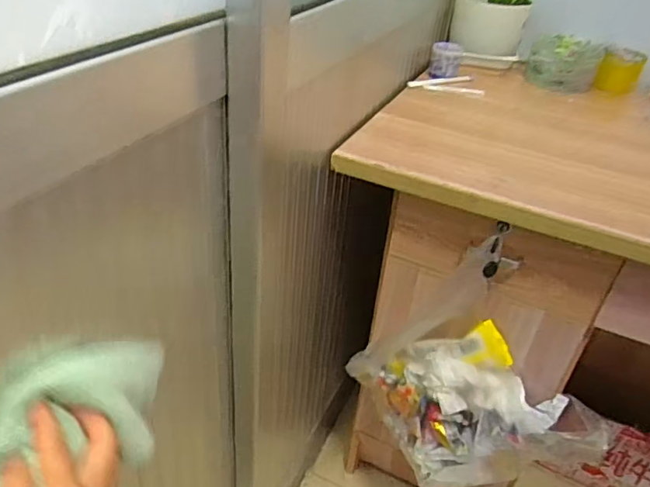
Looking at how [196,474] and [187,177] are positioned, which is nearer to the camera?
[187,177]

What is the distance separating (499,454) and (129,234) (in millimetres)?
578

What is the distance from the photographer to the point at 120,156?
1.293 ft

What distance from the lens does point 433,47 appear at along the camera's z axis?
94.5 centimetres

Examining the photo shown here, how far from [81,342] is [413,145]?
1.868 ft

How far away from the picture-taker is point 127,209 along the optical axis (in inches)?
16.96

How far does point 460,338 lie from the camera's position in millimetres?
733

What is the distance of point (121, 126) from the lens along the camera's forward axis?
37.7 cm

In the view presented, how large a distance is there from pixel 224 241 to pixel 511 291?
0.384 metres

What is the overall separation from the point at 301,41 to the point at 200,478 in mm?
554

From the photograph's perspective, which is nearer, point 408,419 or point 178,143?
point 178,143

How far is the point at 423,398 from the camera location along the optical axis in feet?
2.510

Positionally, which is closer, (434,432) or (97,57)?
(97,57)

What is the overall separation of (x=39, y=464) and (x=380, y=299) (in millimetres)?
538

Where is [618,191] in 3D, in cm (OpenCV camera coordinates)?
(34.8, -6.2, 64.9)

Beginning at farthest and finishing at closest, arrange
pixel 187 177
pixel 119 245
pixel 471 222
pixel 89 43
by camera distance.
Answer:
pixel 471 222, pixel 187 177, pixel 119 245, pixel 89 43

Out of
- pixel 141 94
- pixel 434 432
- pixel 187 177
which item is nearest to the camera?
pixel 141 94

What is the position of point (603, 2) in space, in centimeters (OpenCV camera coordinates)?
(53.1, -46.0, 104.1)

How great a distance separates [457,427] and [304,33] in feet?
1.802

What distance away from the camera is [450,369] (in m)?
0.742

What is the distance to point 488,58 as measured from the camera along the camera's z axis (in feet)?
3.352

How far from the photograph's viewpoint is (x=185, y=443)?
0.632m

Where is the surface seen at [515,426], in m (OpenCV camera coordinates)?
(0.254, 0.245, 0.729)
